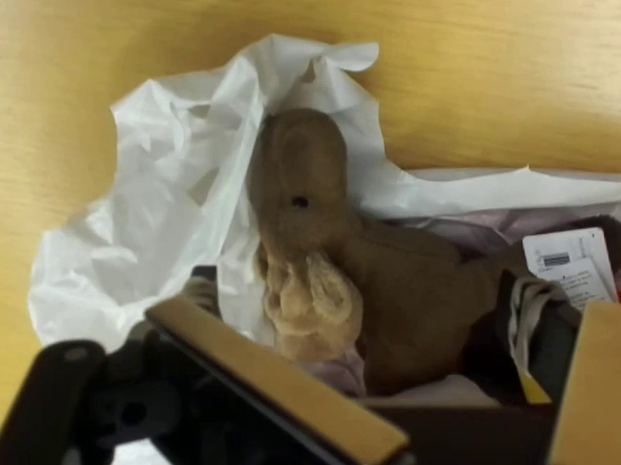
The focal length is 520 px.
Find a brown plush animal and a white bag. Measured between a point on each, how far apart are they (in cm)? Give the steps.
Brown plush animal: at (373, 285), depth ~ 24.0 cm
White bag: at (171, 221), depth ~ 22.7 cm
Gap in the image plane ~ 9.6 cm
Depth gap = 24.0 - 22.7 = 1.3 cm
Straight-line distance = sqrt(gap in the image plane**2 + depth gap**2) = sqrt(9.6**2 + 1.3**2) = 9.7 cm
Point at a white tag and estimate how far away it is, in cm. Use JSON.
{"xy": [553, 249], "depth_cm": 23.7}
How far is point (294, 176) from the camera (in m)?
0.227
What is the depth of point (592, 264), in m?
0.235
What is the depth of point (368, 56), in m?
0.238
